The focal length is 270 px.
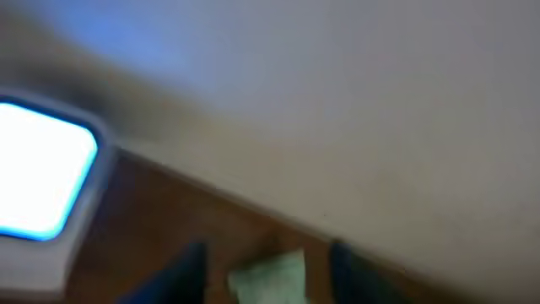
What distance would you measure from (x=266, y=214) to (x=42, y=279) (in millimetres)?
224

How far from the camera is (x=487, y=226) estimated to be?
281mm

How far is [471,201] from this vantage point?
252 millimetres

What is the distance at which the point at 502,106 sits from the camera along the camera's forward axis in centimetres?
17.4

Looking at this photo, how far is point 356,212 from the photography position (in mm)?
302

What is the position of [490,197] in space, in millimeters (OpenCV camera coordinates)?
(200, 41, 243)

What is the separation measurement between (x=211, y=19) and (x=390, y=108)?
0.132m

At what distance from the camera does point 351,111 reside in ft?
0.651

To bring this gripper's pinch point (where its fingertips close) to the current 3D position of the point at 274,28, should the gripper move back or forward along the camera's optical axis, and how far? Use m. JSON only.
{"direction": "forward", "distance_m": 0.067}

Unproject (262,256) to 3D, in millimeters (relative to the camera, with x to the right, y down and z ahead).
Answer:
(-6, 124, 322)

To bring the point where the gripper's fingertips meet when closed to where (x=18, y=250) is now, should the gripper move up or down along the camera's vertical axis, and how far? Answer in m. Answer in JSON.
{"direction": "down", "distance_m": 0.027}

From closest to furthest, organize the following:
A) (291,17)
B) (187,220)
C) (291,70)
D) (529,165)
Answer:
(291,17) → (291,70) → (529,165) → (187,220)

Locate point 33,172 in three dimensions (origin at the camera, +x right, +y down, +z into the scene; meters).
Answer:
(-0.157, 0.015, 0.182)

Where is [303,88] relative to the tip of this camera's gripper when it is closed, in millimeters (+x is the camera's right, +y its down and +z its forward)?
(25, -78, 96)

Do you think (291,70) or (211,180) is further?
(211,180)

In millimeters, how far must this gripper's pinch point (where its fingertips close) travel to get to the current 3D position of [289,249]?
267

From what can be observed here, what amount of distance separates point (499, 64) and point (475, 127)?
50 millimetres

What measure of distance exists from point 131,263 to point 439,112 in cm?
28.3

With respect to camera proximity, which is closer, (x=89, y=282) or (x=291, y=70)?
(x=291, y=70)

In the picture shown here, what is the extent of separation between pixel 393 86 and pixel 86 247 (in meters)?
0.280

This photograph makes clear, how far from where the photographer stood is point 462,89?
0.170 meters

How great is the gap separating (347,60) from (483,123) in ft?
0.349

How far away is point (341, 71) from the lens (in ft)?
0.575

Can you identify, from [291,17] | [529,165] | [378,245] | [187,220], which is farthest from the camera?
[378,245]

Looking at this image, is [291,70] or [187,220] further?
[187,220]

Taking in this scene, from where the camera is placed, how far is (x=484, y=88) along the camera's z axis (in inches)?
6.56

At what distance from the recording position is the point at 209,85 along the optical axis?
0.668 ft
